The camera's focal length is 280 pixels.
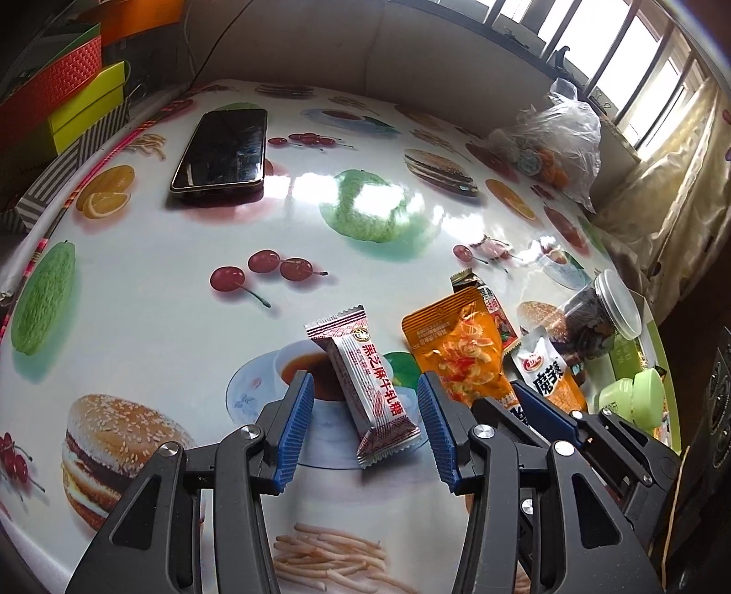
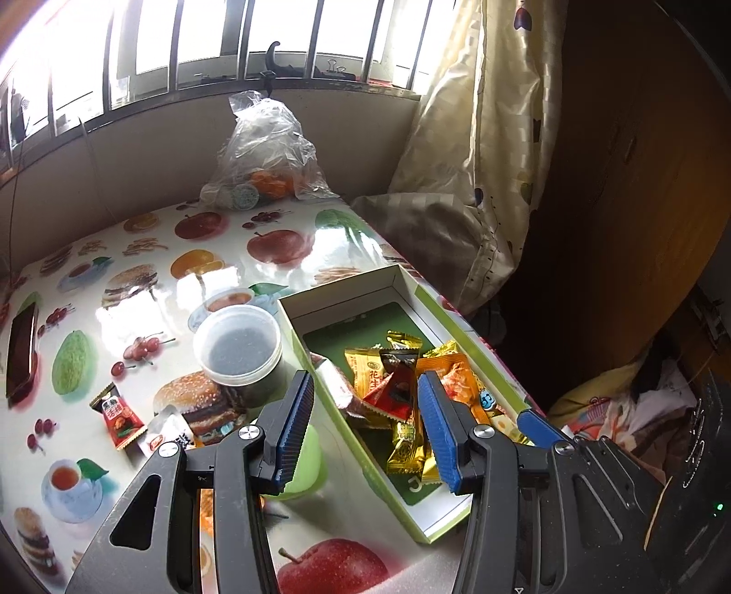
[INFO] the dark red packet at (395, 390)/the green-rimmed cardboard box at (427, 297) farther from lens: green-rimmed cardboard box
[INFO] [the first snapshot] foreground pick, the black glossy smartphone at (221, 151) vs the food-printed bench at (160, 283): food-printed bench
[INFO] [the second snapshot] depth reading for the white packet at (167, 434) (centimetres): 17.6
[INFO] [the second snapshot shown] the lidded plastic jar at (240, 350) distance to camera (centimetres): 19.0
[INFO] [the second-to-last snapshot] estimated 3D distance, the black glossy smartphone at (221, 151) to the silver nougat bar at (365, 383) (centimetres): 21.9
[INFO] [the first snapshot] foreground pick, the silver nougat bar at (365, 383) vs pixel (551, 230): silver nougat bar at (365, 383)
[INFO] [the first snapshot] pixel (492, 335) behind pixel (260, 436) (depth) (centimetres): 7.5
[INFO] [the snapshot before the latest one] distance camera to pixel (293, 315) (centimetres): 14.9
